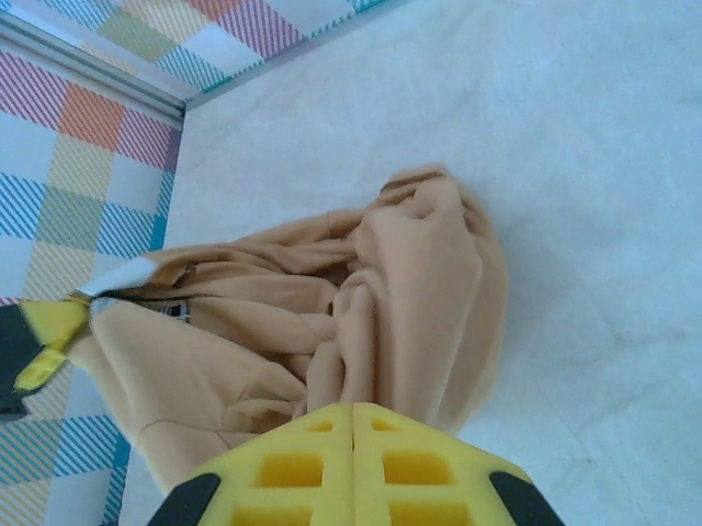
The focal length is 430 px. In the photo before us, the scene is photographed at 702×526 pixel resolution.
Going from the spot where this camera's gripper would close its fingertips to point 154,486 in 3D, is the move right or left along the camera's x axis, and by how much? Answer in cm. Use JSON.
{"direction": "left", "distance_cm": 27.1}

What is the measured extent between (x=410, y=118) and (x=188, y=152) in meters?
0.43

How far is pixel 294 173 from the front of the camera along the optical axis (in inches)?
20.69

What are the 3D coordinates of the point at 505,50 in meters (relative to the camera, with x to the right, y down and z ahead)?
(0.139, -0.186, 0.372)

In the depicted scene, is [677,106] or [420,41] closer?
[677,106]

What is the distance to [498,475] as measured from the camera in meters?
0.06

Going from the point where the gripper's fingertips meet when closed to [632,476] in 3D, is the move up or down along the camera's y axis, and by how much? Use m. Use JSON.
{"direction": "down", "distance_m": 0.096}

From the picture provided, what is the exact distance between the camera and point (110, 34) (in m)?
0.62

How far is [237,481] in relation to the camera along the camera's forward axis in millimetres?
62

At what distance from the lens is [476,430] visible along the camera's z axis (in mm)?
328

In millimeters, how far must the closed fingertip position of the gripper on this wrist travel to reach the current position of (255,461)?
30

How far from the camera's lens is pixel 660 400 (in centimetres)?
26.1

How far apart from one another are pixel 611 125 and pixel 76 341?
0.41m

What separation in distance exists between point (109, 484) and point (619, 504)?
29.32 inches

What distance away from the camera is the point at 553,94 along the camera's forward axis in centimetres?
33.8

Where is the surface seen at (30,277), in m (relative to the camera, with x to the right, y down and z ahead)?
(-0.466, 0.020, 0.630)

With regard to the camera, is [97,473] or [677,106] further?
[97,473]

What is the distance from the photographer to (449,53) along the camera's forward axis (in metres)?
0.41

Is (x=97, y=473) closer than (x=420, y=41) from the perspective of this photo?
No

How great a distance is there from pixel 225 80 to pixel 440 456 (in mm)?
748

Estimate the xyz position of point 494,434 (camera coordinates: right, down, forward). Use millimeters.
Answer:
(111, 127, 320)

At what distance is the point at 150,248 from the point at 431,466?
31.22 inches

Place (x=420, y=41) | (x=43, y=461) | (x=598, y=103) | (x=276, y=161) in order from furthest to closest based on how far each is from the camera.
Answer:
(x=43, y=461)
(x=276, y=161)
(x=420, y=41)
(x=598, y=103)

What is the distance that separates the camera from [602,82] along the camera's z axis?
0.32 metres

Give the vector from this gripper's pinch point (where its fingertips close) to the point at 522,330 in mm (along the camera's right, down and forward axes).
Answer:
(131, 14, 228)

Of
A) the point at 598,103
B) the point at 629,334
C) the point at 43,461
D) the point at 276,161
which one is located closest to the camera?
the point at 629,334

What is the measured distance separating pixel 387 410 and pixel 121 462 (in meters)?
0.81
